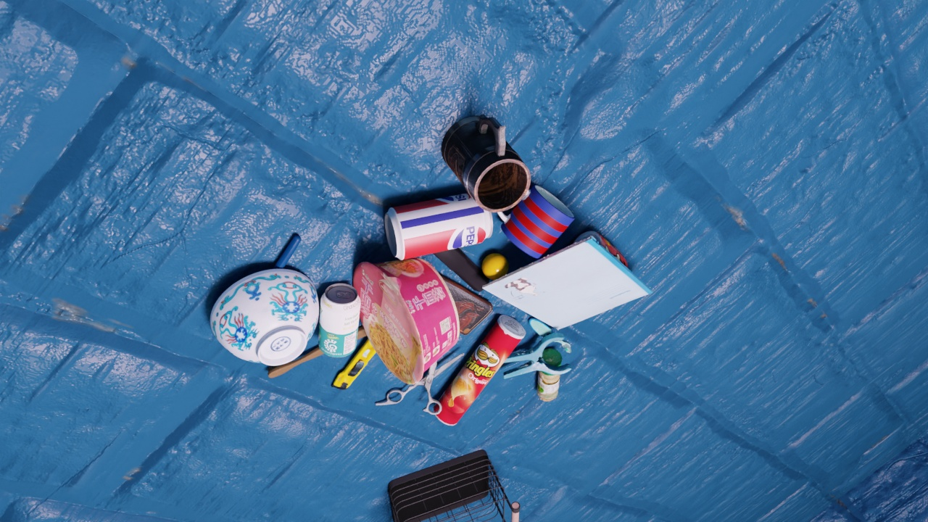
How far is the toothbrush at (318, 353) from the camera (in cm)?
98.8
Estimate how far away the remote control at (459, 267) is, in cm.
98.4
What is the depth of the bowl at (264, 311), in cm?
87.4
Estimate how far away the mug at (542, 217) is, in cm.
94.1
